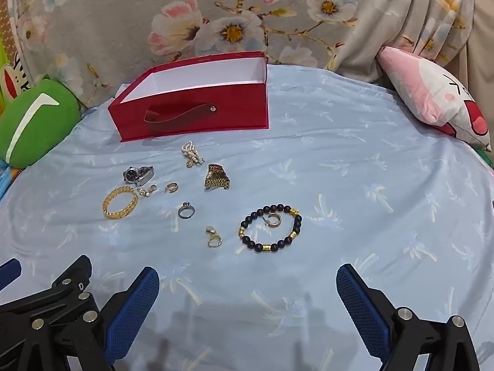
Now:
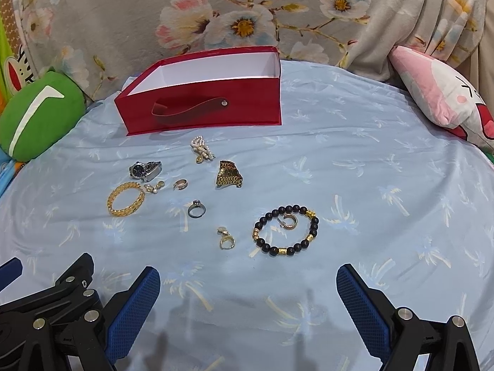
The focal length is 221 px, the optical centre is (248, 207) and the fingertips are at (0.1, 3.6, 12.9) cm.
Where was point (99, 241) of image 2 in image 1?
[95, 243]
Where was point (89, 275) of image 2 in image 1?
[86, 277]
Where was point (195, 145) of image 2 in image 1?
[185, 150]
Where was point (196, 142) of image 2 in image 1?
[186, 147]
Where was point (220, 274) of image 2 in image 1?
[208, 271]
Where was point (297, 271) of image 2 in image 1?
[280, 266]
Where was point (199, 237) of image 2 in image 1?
[188, 236]
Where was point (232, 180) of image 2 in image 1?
[219, 183]
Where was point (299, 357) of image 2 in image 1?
[284, 348]
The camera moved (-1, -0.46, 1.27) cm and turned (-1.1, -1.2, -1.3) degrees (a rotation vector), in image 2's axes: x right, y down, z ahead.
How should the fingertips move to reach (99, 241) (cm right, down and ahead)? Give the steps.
Match in image 1: (95, 243)
Lens distortion: too large to triangulate
Depth by eye ~ 22.1 cm
Right of the camera ~ -18.3 cm
Down from the camera ~ 4.1 cm
Offset = (right, down, depth) - fingertips = (-18.3, 4.1, 22.1) - (0.1, 3.6, 12.9) = (-18.4, 0.5, 9.2) cm
Between the fingers? no
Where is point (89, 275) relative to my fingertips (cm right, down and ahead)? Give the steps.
Match in image 1: (86, 277)
Lens distortion: too large to triangulate
Depth by eye ~ 12.4 cm
Right of the camera ~ -11.6 cm
Down from the camera ~ 4.9 cm
Offset = (right, down, depth) - fingertips = (-11.6, 4.9, 12.4) - (0.1, 3.6, 12.9) = (-11.7, 1.3, -0.5) cm
Between the fingers? no
